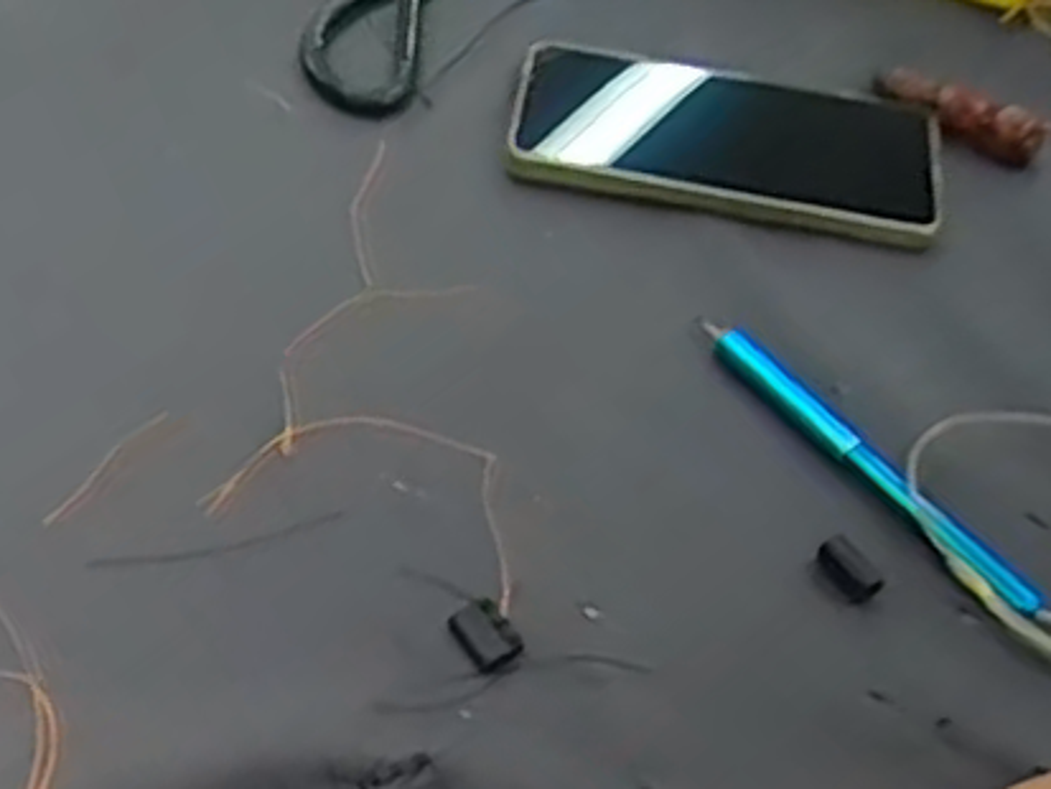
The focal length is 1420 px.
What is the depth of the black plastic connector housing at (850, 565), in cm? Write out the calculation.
Opposite edges: (822, 541), (873, 597)
Real size ≈ 2.3 cm
Size in the image = sqrt((873 - 822)^2 + (597 - 541)^2) = 76 px
Distance = focal length * real size / size in the image = 1420 * 2.3 / 76 = 43.0 cm
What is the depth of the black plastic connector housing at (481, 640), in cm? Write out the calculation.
Opposite edges: (465, 604), (508, 663)
Real size ≈ 2.1 cm
Size in the image = sqrt((508 - 465)^2 + (663 - 604)^2) = 73 px
Distance = focal length * real size / size in the image = 1420 * 2.1 / 73 = 40.8 cm
